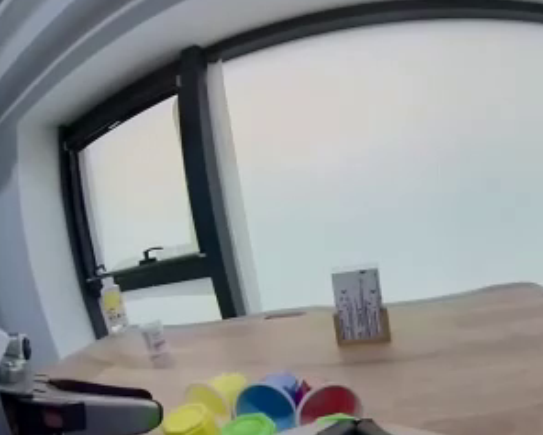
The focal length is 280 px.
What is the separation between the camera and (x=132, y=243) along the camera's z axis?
4.657ft

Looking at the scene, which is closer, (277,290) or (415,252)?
(415,252)

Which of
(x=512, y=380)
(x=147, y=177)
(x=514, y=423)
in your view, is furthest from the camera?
(x=147, y=177)

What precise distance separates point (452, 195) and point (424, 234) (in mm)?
179

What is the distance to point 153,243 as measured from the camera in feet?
4.494

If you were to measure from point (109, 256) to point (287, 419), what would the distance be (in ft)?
5.019

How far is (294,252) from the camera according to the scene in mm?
1107

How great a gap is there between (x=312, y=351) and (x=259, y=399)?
0.727 ft

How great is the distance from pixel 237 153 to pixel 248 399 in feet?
3.391

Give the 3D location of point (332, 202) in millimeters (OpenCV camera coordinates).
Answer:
(226, -59, 1045)

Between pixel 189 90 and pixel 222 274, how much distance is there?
0.744 metres

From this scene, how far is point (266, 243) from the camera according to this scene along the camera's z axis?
115.3 cm

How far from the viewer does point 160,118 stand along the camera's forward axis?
1.299 m

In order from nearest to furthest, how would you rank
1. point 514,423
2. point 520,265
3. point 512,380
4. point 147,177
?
point 514,423 < point 512,380 < point 520,265 < point 147,177

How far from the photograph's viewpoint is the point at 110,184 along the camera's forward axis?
56.94 inches

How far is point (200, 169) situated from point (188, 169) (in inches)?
2.41

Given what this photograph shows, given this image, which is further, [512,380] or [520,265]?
[520,265]

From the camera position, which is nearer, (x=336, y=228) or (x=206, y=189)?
(x=336, y=228)

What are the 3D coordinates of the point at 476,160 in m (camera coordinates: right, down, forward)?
(0.720, -0.248, 0.848)

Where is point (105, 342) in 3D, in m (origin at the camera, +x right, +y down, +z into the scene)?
(-0.572, 0.373, 0.856)

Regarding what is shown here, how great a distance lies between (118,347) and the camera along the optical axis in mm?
760

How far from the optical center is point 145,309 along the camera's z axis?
1.355m

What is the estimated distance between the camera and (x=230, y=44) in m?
1.144
